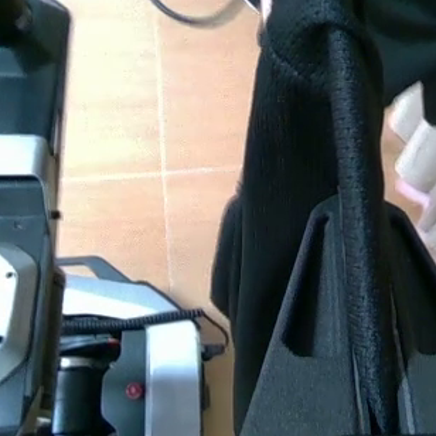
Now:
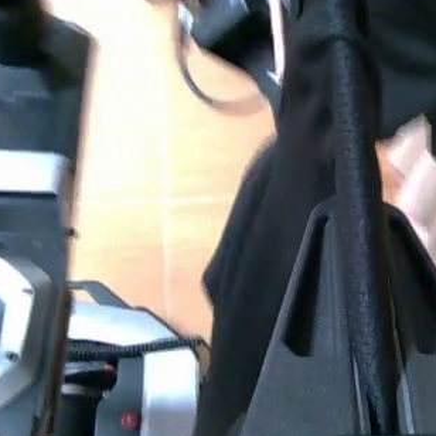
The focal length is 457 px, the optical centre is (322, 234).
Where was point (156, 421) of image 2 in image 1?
[160, 390]
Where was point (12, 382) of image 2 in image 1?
[0, 365]
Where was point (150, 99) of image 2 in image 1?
[145, 69]
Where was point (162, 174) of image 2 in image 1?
[159, 146]
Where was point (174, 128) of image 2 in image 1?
[170, 97]
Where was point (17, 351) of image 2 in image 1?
[4, 335]
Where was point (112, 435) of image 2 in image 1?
[118, 404]
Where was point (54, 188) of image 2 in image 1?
[35, 172]
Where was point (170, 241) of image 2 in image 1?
[170, 213]
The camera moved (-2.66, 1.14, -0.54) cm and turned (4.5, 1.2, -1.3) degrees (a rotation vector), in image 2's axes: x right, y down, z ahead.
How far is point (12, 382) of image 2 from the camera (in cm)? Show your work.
Same point in image 1: (0, 365)
Lens distortion: too large to triangulate
Depth by eye ≈ 37.5 cm
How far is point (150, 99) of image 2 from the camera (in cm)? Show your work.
Same point in image 1: (145, 69)
Lens distortion: small
Without the rotation = (145, 69) rotated by (-4.5, -1.2, 1.3) degrees = (142, 103)
Shift in x = 142 - 150 = -8 px, too small to triangulate
Depth by eye ≈ 154.3 cm
